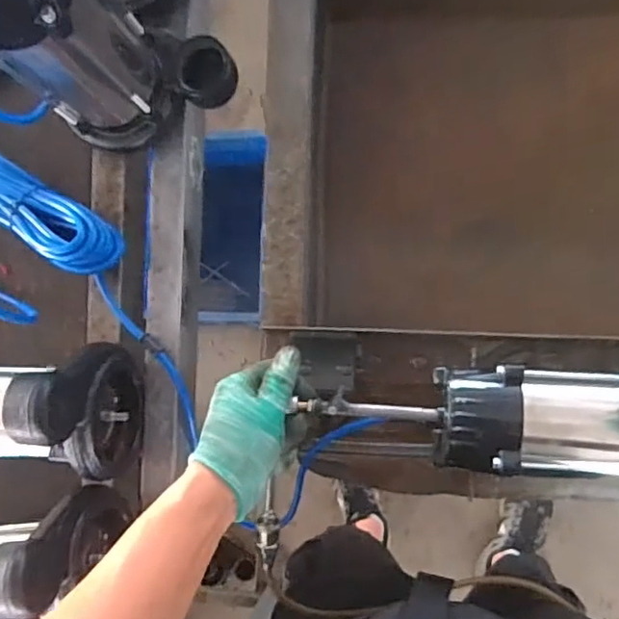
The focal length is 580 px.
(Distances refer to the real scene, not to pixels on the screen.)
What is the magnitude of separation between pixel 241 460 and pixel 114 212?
31.7cm

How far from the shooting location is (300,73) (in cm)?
62.1

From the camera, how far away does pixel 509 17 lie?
766 mm

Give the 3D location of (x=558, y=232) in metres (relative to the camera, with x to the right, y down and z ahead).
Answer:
(0.324, -0.094, 0.763)

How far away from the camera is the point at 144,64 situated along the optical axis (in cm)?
55.7

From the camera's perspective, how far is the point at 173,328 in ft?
1.90

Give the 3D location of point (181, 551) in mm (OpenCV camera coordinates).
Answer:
(-90, 173, 394)

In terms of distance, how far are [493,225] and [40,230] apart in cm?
55.2

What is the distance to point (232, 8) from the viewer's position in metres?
1.23

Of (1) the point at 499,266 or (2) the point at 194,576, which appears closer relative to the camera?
(2) the point at 194,576

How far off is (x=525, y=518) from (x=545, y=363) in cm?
77.1

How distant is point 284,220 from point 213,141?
77.8 cm

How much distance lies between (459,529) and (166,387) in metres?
0.95

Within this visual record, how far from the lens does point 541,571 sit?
758 millimetres

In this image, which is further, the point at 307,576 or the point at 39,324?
the point at 307,576

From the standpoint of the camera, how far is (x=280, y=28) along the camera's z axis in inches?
24.21

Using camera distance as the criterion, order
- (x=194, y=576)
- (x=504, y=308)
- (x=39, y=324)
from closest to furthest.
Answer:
1. (x=194, y=576)
2. (x=39, y=324)
3. (x=504, y=308)

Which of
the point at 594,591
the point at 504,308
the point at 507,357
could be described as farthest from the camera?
the point at 594,591

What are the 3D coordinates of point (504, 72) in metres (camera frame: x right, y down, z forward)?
(0.251, -0.296, 0.780)

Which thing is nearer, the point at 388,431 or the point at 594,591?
the point at 388,431

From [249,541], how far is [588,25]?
1.05m

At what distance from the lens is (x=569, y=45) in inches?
29.35

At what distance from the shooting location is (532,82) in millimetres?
769
